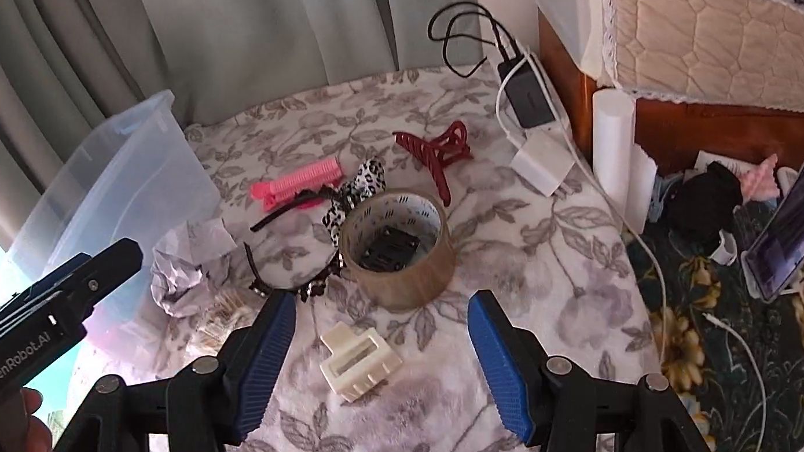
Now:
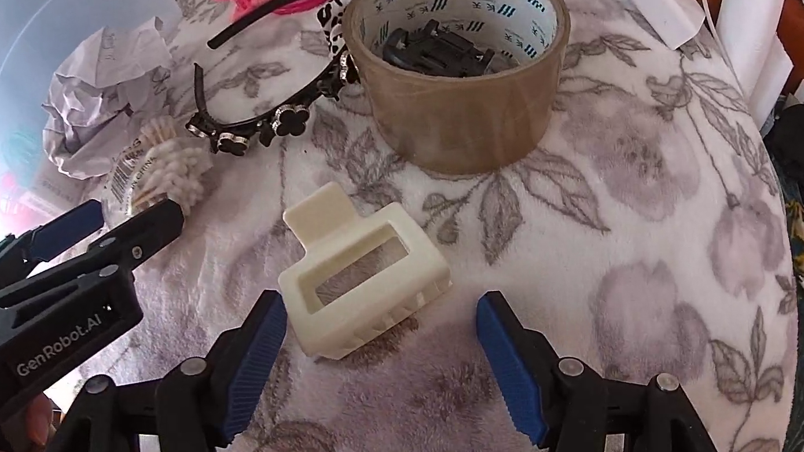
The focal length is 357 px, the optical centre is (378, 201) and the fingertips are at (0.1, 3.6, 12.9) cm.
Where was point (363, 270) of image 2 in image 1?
[358, 359]
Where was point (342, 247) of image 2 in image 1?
[348, 349]
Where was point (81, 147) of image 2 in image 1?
[180, 298]
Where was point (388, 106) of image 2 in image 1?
[365, 280]
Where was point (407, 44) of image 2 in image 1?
[370, 251]
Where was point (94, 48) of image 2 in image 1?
[184, 237]
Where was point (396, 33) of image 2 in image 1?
[367, 236]
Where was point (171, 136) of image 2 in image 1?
[245, 302]
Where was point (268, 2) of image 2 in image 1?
[288, 203]
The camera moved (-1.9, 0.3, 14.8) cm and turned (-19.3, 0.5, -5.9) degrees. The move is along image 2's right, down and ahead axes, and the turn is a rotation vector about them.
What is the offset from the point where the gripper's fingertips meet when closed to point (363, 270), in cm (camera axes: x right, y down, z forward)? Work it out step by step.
In image 1: (358, 359)
Lens distortion: too large to triangulate
Depth by eye ≈ 13.3 cm
Right of the camera = (x - centre x) × depth / focal length = (363 - 378) × 13.3 / 357 = -0.6 cm
Down from the camera = (y - centre y) × depth / focal length = (270 - 201) × 13.3 / 357 = 2.6 cm
Offset = (right, down, depth) - fingertips = (-0.6, 2.6, 13.3) - (0.1, 3.6, 12.9) = (-0.7, -1.0, 0.4) cm
If I closed now, would that point be between the fingertips? maybe
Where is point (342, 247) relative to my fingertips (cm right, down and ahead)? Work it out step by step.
In image 1: (348, 349)
Lens distortion: too large to triangulate
Depth by eye ≈ 11.8 cm
Right of the camera = (x - centre x) × depth / focal length = (342 - 378) × 11.8 / 357 = -1.2 cm
Down from the camera = (y - centre y) × depth / focal length = (247 - 201) × 11.8 / 357 = 1.5 cm
Offset = (right, down, depth) - fingertips = (-1.2, 1.5, 11.8) - (0.1, 3.6, 12.9) = (-1.3, -2.1, -1.1) cm
If I closed now, would that point be between the fingertips? no
